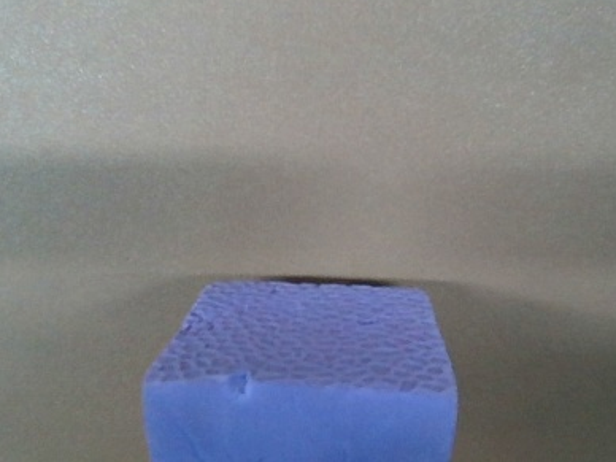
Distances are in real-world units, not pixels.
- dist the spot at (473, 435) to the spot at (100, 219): 13.4 centimeters
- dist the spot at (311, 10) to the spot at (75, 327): 12.0 centimeters
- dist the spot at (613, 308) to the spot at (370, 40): 10.8 centimeters
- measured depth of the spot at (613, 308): 18.0 centimeters
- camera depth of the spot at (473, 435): 19.1 centimeters
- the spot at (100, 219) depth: 19.0 centimeters
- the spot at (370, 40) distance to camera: 17.3 centimeters
